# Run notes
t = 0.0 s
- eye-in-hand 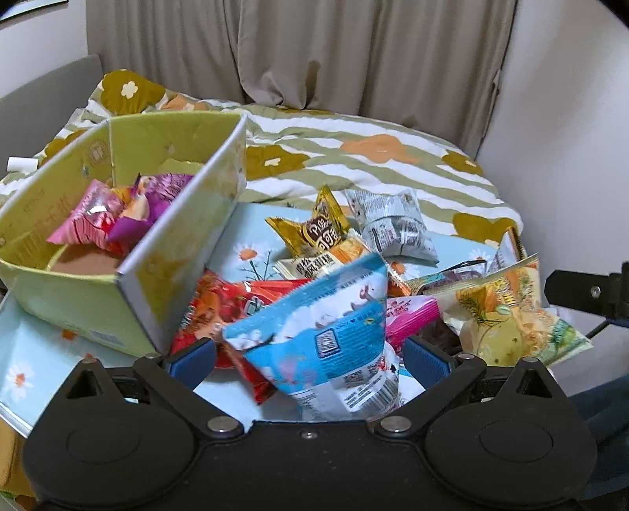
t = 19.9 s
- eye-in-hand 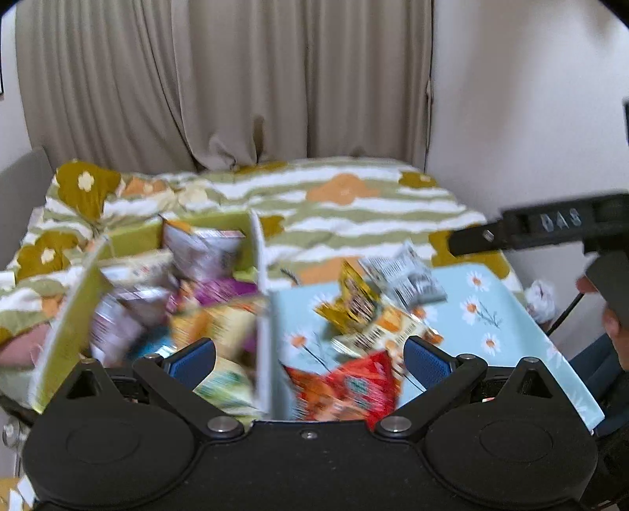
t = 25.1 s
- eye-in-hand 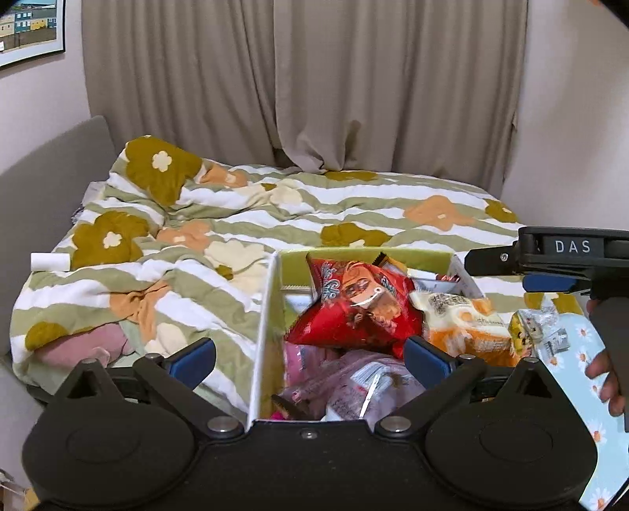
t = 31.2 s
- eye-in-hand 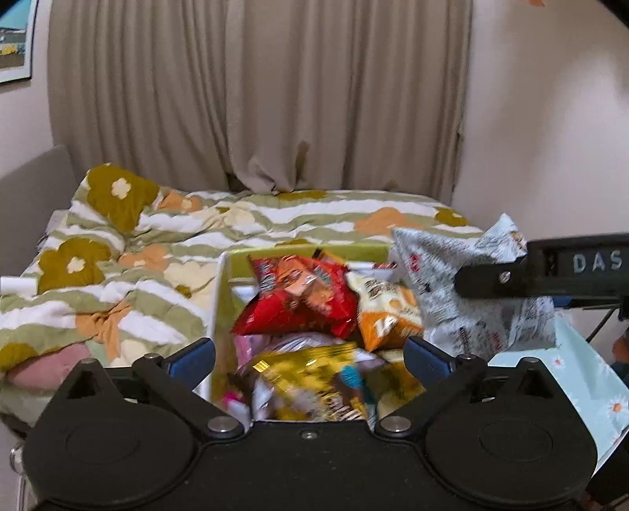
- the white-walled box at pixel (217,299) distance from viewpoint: 30.6 centimeters
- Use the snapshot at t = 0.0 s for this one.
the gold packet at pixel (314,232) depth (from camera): 31.0 centimeters
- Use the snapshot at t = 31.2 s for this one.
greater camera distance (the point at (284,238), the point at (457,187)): the point at (457,187)
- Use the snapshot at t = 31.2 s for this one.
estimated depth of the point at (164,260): 85.3 centimeters
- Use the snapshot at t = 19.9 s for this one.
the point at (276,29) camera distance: 95.2 centimeters
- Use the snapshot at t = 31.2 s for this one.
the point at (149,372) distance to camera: 8.2 centimeters
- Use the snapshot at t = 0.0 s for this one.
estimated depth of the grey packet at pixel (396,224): 33.7 centimeters
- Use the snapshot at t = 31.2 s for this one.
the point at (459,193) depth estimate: 146.2 centimeters
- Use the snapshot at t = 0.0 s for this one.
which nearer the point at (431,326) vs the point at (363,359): the point at (363,359)
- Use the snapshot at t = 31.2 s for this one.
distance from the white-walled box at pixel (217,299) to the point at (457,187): 157.8 centimeters
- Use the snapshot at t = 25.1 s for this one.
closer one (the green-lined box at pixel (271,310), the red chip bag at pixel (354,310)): the red chip bag
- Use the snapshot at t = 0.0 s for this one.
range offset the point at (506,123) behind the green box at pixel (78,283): 82.3 centimeters
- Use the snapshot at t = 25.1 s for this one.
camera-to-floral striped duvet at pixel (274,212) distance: 96.3 centimeters
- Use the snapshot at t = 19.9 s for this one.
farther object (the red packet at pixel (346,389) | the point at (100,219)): the point at (100,219)
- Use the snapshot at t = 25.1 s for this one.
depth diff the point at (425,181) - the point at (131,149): 35.5 centimeters
